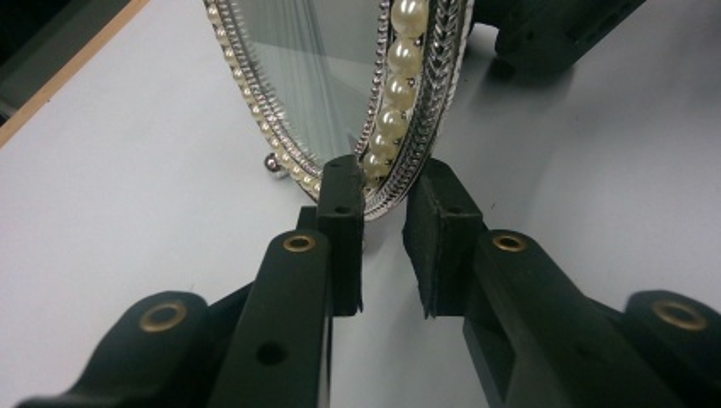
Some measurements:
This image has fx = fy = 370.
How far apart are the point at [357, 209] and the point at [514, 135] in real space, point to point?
Just about 92 millimeters.
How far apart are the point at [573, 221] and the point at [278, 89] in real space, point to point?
Just about 111 millimeters.
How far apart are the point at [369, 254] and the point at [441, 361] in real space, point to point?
Just about 44 millimeters.
